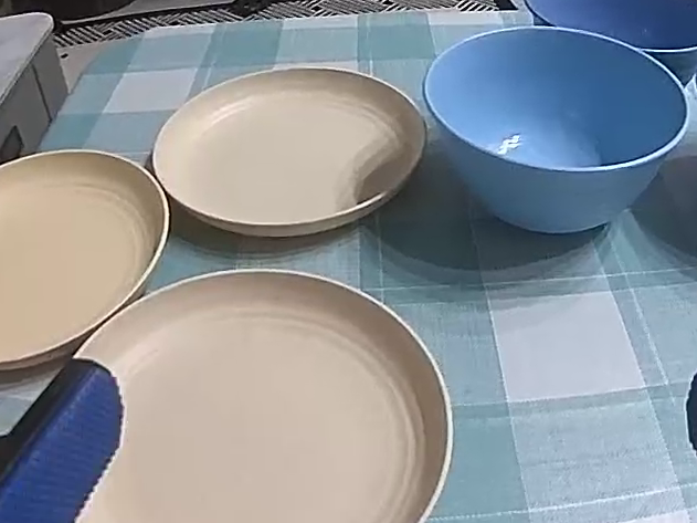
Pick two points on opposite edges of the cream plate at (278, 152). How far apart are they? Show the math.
Physical size ≈ 19.0 cm
Edge pixels: (154, 152), (422, 152)
Apparent size = 422 - 154 = 268 px
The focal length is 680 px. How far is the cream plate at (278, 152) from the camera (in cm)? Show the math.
Depth = focal length × physical size / apparent size = 680 × 19.0 / 268 = 48.2 cm
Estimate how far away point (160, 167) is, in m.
0.442
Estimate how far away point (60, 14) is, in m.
1.734
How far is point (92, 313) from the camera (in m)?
0.361
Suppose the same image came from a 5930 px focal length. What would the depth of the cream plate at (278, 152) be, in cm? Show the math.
Depth = focal length × physical size / apparent size = 5930 × 19.0 / 268 = 420.4 cm
